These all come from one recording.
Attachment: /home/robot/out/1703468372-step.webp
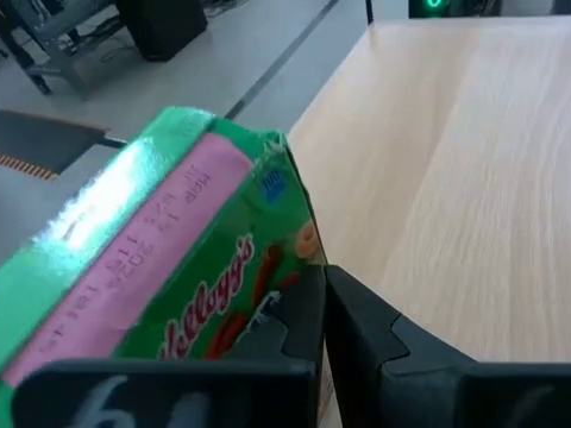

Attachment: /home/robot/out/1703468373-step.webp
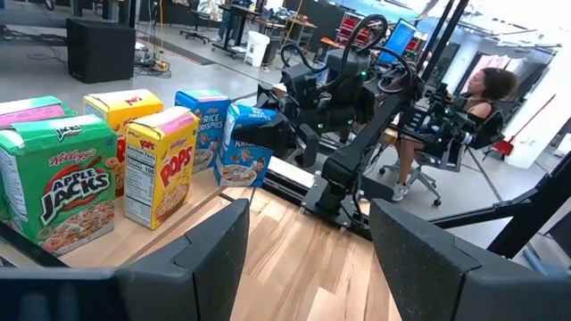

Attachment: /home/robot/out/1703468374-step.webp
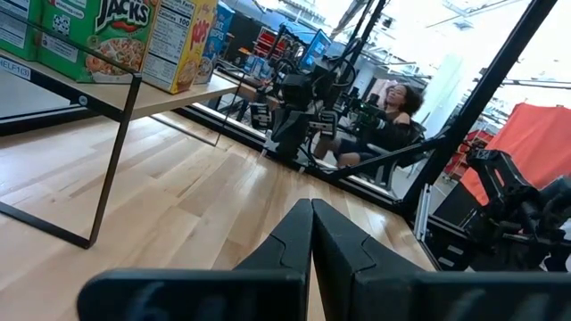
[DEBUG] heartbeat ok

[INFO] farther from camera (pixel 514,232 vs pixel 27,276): pixel 514,232
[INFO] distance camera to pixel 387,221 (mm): 715
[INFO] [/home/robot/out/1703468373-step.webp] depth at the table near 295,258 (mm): 573
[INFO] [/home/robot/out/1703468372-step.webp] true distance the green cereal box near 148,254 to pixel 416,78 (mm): 270
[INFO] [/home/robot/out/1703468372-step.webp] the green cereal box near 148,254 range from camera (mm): 80
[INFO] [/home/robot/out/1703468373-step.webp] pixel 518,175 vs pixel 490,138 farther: pixel 518,175
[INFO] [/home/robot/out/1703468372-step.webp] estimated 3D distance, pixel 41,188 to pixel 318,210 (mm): 2354
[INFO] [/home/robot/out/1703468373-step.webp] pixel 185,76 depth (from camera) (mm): 3725
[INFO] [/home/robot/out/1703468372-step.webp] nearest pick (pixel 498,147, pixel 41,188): pixel 498,147
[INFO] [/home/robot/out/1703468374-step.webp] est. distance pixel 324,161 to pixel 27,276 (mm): 668
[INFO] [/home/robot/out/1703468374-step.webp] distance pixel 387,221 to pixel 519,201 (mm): 311
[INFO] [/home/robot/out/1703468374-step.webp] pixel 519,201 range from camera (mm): 680
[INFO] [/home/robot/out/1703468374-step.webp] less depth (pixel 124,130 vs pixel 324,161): pixel 124,130
